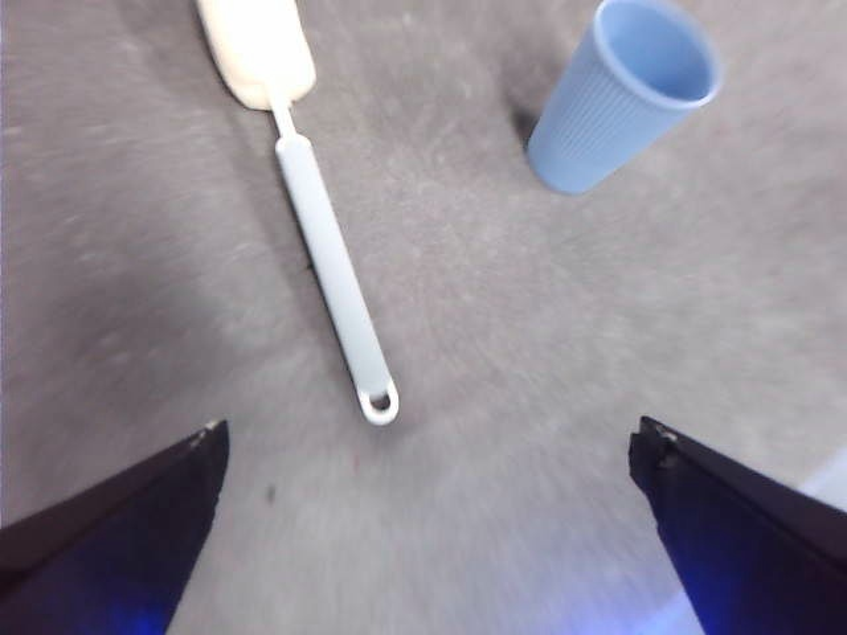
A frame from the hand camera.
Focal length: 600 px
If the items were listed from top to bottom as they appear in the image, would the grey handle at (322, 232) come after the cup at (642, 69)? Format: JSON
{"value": "yes"}
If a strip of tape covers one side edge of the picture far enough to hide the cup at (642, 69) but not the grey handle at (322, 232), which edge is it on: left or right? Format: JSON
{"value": "right"}
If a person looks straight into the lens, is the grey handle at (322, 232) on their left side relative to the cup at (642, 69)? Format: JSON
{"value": "no"}
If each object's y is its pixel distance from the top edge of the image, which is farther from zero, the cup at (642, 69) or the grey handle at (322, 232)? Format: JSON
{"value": "the grey handle"}
